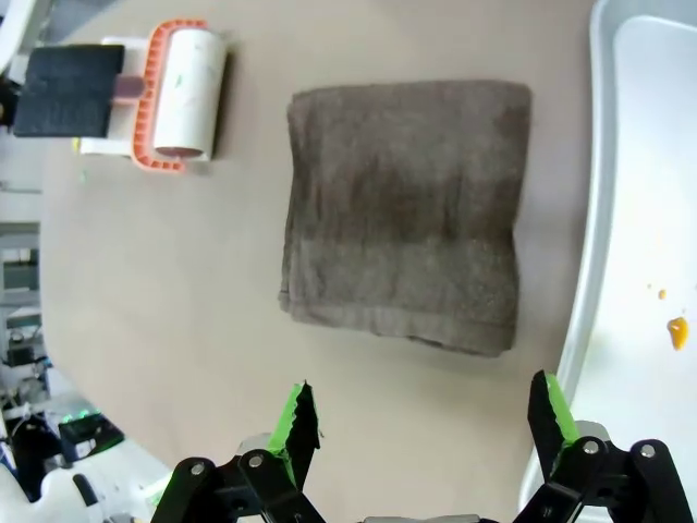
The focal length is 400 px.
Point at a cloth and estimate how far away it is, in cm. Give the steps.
Location: (408, 213)
Edge pixels: (394, 337), (411, 82)
Apparent size = sqrt((411 - 394)^2 + (337 - 82)^2) = 256 px
True size ≈ 15.6 cm
Depth = focal length * true size / apparent size = 400 * 15.6 / 256 = 24.4 cm
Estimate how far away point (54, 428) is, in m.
1.676
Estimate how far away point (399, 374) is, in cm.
25.1
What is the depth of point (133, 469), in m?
0.542
